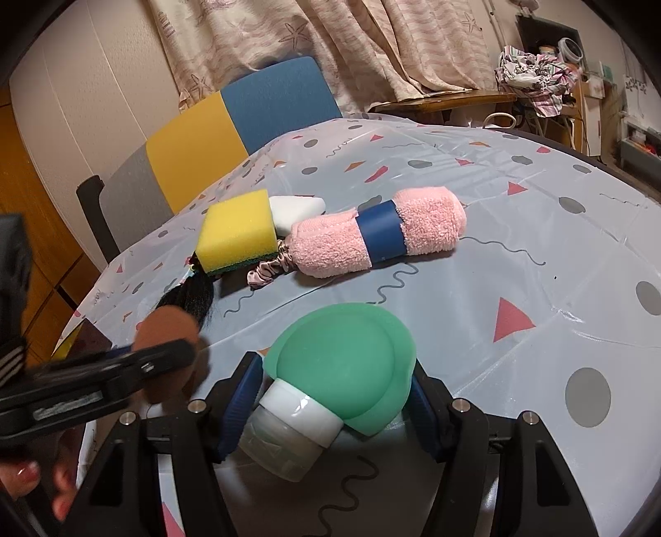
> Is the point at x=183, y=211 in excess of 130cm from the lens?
No.
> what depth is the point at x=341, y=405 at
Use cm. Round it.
9cm.
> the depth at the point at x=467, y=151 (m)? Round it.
0.28m.
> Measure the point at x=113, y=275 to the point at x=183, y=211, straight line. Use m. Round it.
0.40m.
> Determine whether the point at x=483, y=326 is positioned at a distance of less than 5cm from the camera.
No.
